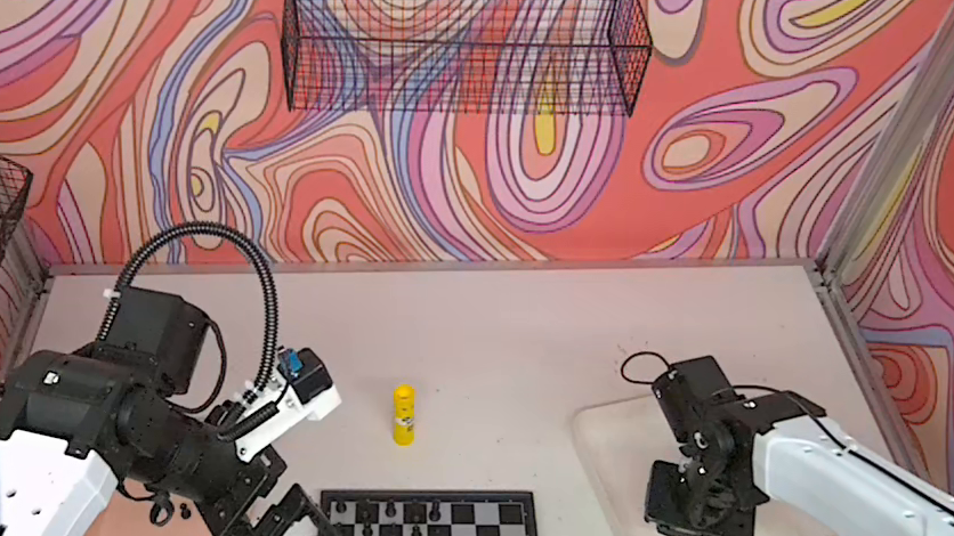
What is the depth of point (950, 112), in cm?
103.1
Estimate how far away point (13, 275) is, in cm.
122.1
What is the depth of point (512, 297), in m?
1.259
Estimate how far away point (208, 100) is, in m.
1.068
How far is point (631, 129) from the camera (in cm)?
112.7
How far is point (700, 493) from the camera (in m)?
0.761
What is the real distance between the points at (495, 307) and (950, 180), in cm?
59.9
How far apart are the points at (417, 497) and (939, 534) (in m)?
0.555
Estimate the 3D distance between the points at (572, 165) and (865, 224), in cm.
44.3
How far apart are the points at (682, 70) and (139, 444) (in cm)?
85.0
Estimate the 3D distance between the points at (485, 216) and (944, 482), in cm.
68.6
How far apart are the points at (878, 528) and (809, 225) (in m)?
0.827
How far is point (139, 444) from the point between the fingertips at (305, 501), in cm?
22.1
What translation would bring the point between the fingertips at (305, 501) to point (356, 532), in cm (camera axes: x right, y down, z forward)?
3.2, 7.7, 22.9
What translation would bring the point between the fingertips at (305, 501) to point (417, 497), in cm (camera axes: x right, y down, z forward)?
10.1, 4.2, 24.8
